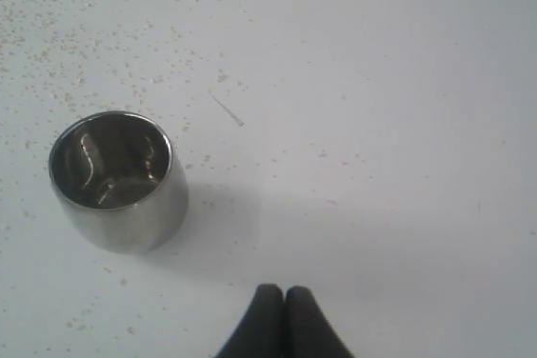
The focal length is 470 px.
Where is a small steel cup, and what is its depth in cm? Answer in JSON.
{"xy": [115, 170], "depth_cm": 34.8}
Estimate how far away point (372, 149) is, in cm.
40.7
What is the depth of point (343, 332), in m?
0.328
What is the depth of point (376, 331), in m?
0.330
